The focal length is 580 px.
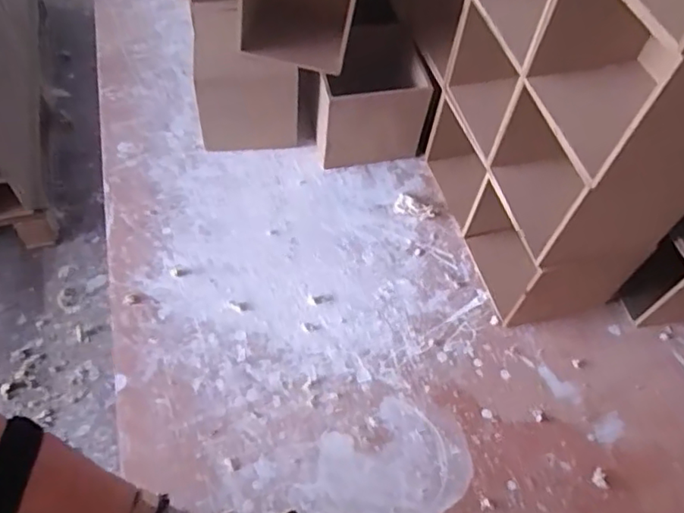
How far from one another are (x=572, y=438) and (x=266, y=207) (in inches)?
14.69

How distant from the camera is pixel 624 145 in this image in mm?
366

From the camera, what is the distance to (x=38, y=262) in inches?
55.27

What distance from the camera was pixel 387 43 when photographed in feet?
2.167

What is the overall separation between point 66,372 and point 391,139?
3.166ft

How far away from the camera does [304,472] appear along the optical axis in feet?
1.633

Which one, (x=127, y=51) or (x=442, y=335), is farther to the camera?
(x=127, y=51)

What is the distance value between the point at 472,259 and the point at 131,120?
0.432 meters

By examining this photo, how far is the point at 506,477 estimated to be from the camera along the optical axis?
1.674ft

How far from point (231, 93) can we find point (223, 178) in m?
0.105

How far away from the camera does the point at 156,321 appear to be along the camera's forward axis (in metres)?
0.564

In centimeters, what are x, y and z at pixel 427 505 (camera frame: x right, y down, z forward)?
(6.9, 20.3, 49.3)

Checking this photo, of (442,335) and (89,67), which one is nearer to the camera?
(442,335)

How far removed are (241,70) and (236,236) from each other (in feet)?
0.574

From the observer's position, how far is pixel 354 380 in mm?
545

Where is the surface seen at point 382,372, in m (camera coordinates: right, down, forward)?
(0.037, 0.107, 0.551)

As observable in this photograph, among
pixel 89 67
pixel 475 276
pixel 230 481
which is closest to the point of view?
pixel 230 481

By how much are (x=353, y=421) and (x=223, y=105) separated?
1.126 feet

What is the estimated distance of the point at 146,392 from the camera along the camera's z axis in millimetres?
520

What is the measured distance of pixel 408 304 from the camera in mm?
592

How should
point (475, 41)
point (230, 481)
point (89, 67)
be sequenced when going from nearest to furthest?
point (230, 481) < point (475, 41) < point (89, 67)

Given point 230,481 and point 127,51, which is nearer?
point 230,481

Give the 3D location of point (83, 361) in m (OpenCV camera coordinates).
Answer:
(-0.572, 0.231, 1.276)
